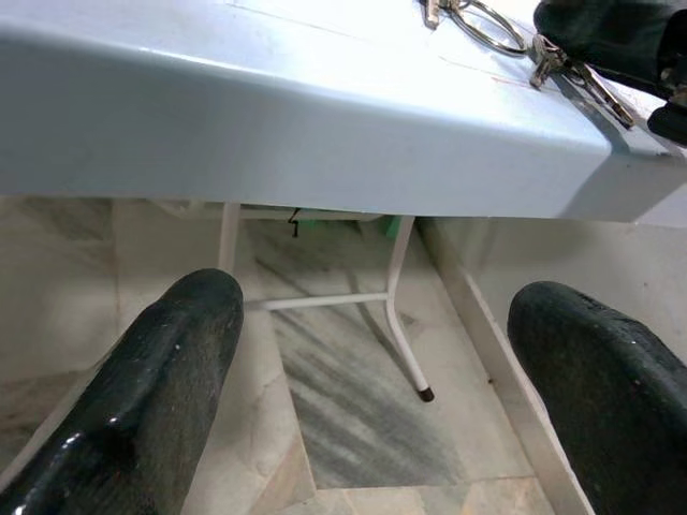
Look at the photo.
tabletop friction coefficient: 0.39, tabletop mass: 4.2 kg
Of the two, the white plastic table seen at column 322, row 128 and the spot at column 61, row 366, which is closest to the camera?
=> Of the spot at column 61, row 366 and the white plastic table seen at column 322, row 128, the one nearer the lens is the white plastic table seen at column 322, row 128.
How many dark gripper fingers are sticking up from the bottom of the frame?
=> Two
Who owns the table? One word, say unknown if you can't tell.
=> Unknown
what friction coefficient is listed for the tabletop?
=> 0.39
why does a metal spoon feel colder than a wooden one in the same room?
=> Metal conducts heat away from your hand faster than wood does.
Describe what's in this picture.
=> A close view over the edge of a pale table with some metal hardware on top, two dark gripper fingers in front, and a marbled tile floor with a white tubular leg frame below.
